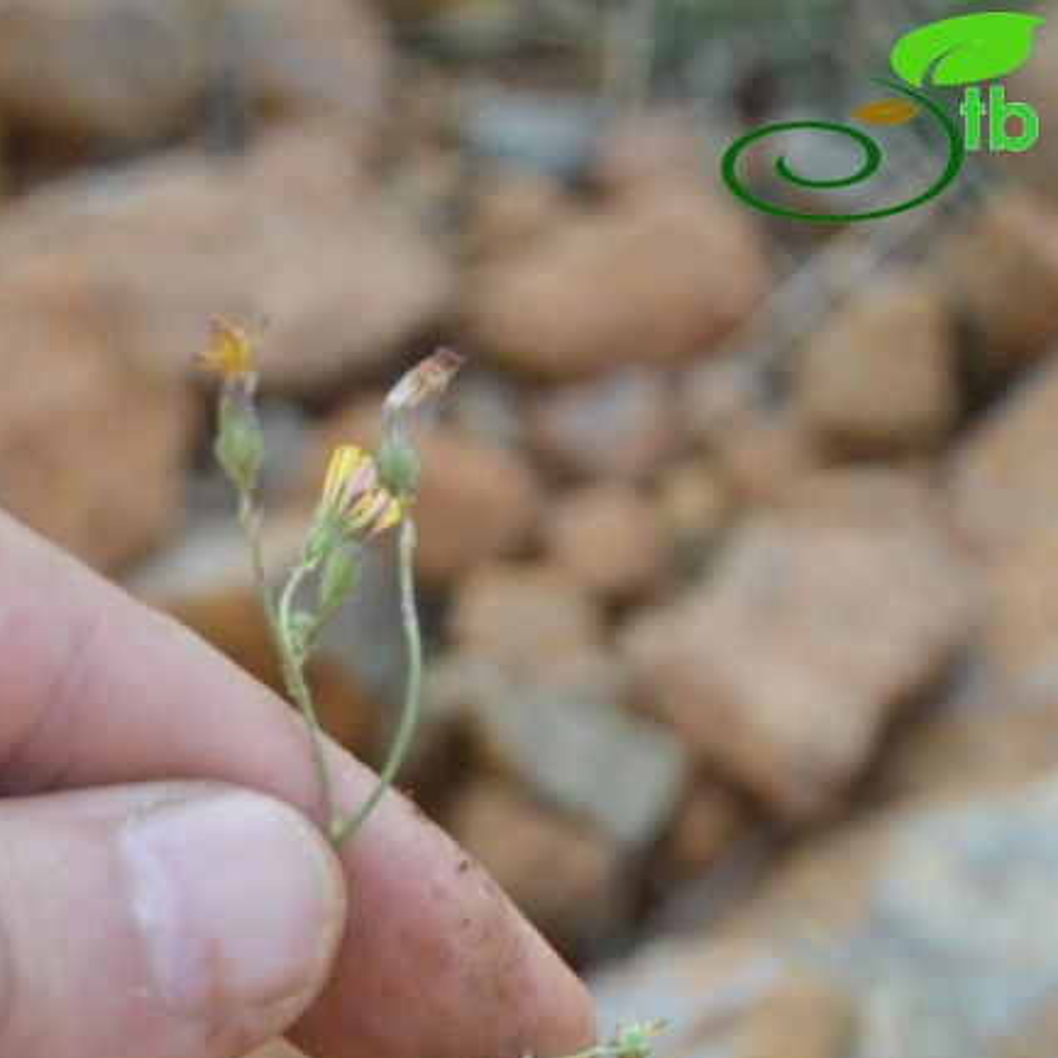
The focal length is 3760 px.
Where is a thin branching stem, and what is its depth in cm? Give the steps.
Pixel: (411, 687)
Edges: (340, 846), (409, 509)
Span in pixels = sqrt((409 - 340)^2 + (846 - 509)^2) = 344 px
Physical span: about 2.5 cm
Depth = focal length * physical span / span in pixels = 3760 * 2.5 / 344 = 27.3 cm
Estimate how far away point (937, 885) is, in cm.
45.3
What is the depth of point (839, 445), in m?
0.561
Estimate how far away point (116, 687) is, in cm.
30.7
